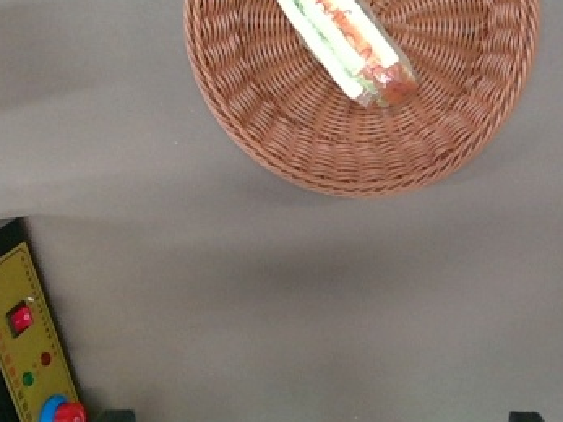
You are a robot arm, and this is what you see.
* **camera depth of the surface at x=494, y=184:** 60 cm
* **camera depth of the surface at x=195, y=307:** 68 cm
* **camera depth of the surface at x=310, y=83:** 58 cm
